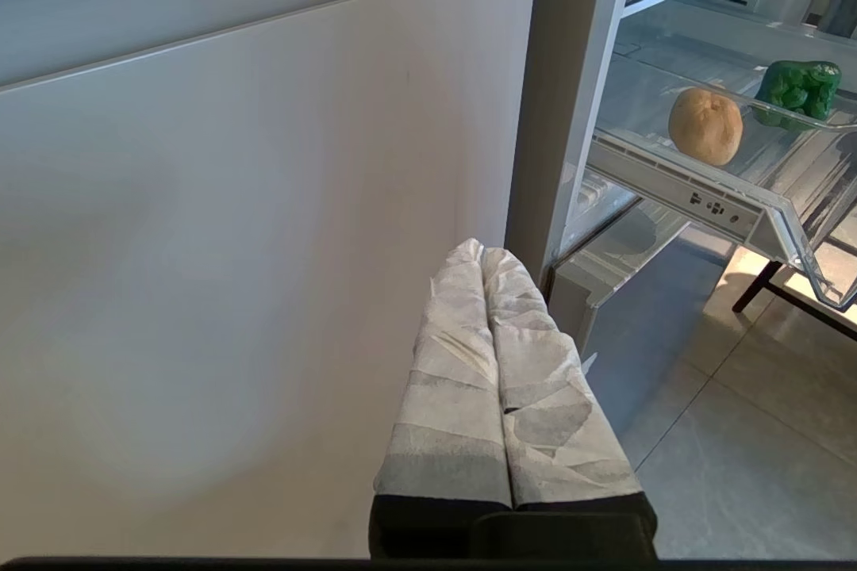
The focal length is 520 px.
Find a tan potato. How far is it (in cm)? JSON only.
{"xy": [705, 120], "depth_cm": 54.0}
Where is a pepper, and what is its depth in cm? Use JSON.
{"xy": [801, 82], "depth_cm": 57.5}
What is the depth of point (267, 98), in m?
0.246
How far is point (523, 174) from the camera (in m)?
0.482
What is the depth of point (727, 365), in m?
1.410
